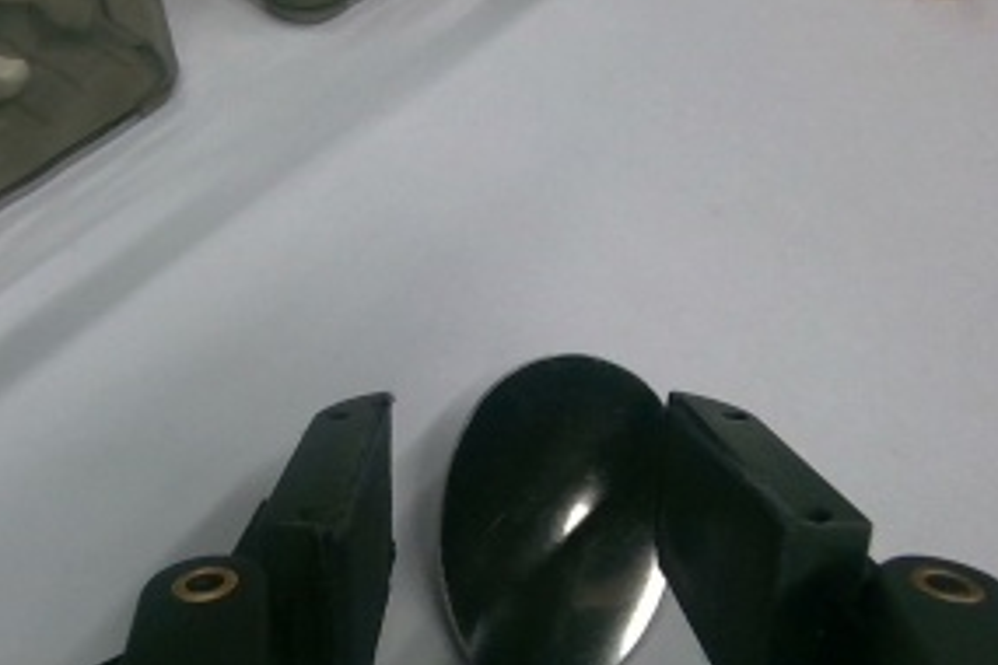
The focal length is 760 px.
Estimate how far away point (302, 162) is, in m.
0.150
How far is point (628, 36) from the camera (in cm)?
17.8
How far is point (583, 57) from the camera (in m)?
0.173
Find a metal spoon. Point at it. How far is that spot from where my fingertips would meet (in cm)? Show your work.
Where the fingertips would meet: at (523, 456), depth ~ 11.4 cm
Metal spoon: at (558, 512), depth ~ 9.7 cm
Forward = object depth - fingertip depth = 9.7 - 11.4 = -1.7 cm
Right of the fingertips ~ 0.3 cm
Down from the fingertips ~ 0.6 cm
Distance = sqrt(forward**2 + right**2 + down**2) = sqrt((-1.7)**2 + 0.3**2 + 0.6**2) = 1.8 cm
